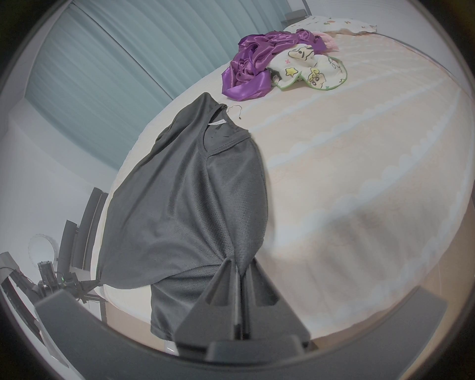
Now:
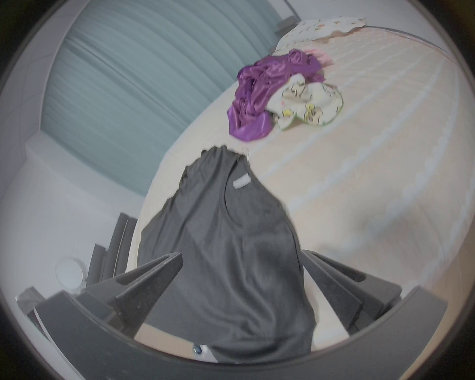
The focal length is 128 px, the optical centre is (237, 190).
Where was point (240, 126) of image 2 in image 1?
[235, 85]
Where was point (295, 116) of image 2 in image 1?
[299, 76]
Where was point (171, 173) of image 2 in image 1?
[150, 140]
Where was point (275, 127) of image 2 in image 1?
[274, 88]
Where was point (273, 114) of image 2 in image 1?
[274, 75]
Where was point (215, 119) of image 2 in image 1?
[207, 88]
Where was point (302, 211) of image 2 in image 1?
[306, 158]
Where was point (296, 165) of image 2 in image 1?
[298, 117]
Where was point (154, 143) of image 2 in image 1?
[136, 114]
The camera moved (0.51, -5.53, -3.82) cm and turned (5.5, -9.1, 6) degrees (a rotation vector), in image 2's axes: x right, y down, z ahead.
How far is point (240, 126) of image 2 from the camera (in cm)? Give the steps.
In image 1: (235, 85)
Lens distortion: too large to triangulate
Depth by eye ≈ 30.6 cm
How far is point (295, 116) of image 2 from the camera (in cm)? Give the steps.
In image 1: (299, 76)
Lens distortion: too large to triangulate
Depth by eye ≈ 19.4 cm
